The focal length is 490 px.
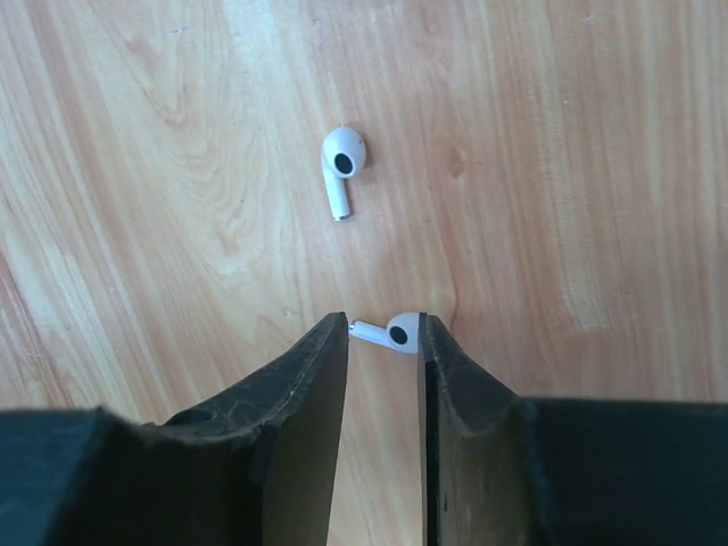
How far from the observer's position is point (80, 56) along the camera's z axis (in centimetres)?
18.3

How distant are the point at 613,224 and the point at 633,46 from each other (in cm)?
5.5

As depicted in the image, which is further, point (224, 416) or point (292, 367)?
point (292, 367)

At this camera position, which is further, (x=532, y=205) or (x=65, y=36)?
(x=65, y=36)

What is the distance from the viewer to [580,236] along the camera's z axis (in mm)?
160

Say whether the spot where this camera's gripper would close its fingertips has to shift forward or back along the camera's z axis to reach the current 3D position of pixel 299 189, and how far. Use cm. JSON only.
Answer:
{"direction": "forward", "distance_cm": 2.8}

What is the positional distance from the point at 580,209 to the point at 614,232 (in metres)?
0.01

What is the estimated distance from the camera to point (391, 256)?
0.18 metres

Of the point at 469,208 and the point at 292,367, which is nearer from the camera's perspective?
the point at 292,367

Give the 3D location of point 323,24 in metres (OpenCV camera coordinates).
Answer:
(-0.013, -0.082, 0.161)

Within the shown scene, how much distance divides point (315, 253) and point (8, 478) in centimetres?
15.1

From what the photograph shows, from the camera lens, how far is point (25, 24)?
0.18m

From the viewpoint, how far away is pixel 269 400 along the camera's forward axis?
3.33 inches

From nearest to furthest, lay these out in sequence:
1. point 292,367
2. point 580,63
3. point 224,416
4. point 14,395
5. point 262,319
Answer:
point 224,416, point 292,367, point 580,63, point 262,319, point 14,395

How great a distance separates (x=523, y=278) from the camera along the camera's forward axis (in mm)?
168

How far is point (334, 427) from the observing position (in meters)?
0.12

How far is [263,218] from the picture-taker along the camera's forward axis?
0.18 metres

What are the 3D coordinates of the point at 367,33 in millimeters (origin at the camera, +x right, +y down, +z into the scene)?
(2, -78, 158)

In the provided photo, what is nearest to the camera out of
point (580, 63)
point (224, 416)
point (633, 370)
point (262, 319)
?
point (224, 416)

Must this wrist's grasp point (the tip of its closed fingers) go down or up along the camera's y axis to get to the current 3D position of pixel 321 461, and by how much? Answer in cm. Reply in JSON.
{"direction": "down", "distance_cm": 2.3}

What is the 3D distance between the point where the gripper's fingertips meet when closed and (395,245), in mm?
38

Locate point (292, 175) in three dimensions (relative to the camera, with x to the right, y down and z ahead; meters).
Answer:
(-0.025, -0.035, 0.177)

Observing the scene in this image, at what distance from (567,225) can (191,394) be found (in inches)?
6.51

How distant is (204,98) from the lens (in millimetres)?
177

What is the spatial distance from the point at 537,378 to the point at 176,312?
0.473ft

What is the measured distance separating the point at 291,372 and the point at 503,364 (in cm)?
10.4

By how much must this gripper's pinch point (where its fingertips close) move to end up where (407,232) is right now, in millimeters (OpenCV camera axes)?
(12, -31, 23)
